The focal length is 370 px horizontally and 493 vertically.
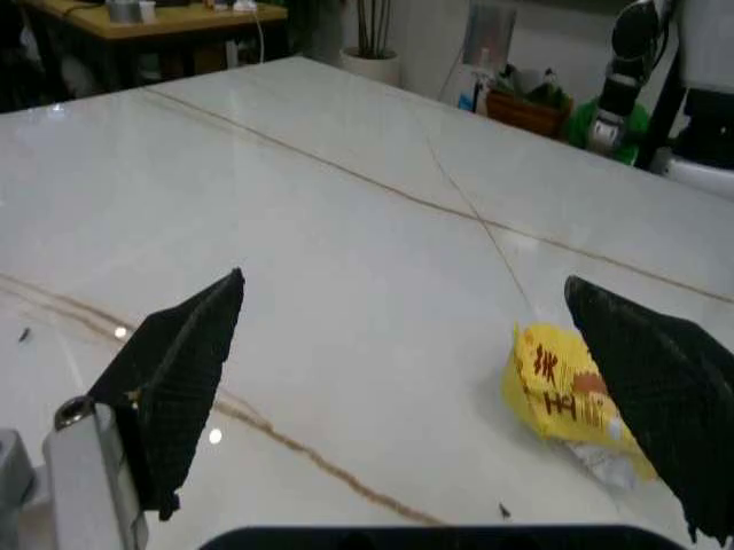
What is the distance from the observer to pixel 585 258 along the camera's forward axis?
1.204 ft

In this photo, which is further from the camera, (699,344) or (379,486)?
(379,486)

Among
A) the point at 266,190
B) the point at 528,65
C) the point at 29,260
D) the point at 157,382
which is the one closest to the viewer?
the point at 157,382

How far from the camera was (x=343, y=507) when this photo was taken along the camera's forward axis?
195mm

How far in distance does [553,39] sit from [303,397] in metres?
2.11

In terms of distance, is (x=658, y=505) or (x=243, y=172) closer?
(x=658, y=505)

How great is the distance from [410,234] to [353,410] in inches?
7.13

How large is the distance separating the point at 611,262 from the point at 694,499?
33.9cm

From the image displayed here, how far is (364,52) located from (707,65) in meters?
2.07

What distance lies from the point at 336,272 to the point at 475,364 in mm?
133

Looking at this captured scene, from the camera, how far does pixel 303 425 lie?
0.741ft

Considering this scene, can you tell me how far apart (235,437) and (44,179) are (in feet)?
1.25

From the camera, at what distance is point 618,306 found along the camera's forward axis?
96 mm

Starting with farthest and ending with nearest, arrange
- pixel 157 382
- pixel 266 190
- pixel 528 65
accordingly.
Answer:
pixel 528 65 → pixel 266 190 → pixel 157 382

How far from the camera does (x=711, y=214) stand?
17.46 inches

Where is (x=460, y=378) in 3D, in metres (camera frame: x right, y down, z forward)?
(0.067, 0.054, 0.257)

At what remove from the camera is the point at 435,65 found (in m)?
2.31

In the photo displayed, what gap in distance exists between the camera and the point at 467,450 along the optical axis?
0.22 m

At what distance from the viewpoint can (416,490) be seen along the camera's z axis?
0.20 m

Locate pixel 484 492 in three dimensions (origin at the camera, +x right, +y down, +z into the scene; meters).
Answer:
(0.066, 0.090, 0.204)

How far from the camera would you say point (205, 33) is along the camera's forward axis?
141.2cm

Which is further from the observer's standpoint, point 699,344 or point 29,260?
point 29,260

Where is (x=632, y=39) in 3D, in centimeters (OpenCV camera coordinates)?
(42.9, -28.2, 59.1)
